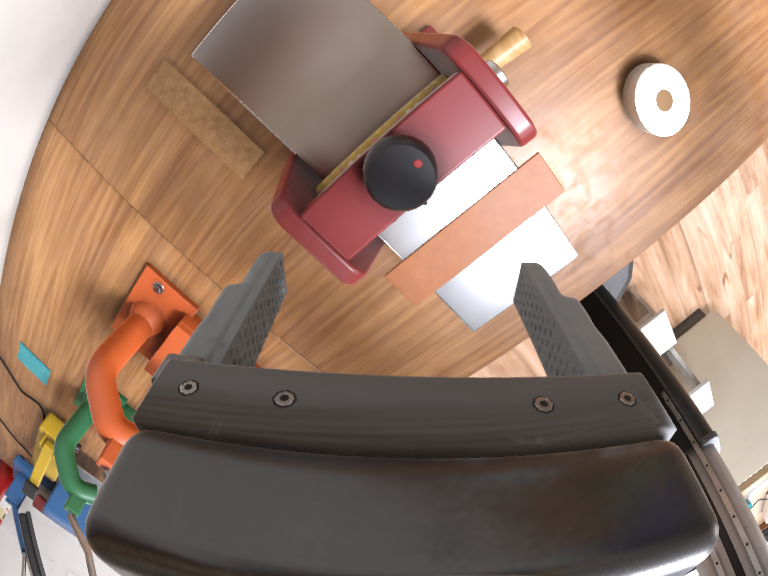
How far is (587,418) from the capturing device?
0.07 metres

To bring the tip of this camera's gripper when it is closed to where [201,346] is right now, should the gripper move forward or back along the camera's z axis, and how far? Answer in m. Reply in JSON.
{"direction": "back", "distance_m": 0.063}

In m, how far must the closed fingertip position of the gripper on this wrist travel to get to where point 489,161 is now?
0.16

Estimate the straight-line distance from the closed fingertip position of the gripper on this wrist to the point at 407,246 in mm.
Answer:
151

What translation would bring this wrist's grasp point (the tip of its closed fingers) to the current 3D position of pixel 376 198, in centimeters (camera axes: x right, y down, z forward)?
(-1.2, -4.1, 3.0)

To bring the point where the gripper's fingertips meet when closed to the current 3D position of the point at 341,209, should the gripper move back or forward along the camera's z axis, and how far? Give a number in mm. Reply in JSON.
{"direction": "forward", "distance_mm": 51}

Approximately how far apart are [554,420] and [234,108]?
39.5cm

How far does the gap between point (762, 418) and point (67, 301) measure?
78.85 inches

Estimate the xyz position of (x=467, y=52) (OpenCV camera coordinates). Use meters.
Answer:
(0.042, -0.120, 0.170)

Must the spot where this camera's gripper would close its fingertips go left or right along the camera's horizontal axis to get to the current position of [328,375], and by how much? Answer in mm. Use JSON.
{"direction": "left", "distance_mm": 19}

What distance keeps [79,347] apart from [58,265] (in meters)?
0.16

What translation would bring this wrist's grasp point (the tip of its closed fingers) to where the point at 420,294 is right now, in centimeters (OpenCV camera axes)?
(2.3, 1.0, 16.6)

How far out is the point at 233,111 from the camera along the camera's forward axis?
34.8 centimetres

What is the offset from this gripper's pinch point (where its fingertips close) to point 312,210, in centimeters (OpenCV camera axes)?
(-4.8, -3.9, 5.1)

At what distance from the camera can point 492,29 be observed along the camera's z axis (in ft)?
0.99

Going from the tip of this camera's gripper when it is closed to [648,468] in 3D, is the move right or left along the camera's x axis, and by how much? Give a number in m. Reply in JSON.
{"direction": "right", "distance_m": 0.040}

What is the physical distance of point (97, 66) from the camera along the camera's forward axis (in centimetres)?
31.1

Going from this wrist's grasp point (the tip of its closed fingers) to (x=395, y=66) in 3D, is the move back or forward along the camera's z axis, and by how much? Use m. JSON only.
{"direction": "forward", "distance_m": 0.079}

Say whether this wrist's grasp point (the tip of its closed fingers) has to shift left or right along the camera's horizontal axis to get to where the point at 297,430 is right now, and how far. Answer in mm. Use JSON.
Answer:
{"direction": "left", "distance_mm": 23}

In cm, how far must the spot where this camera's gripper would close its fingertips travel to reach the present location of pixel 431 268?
15.7
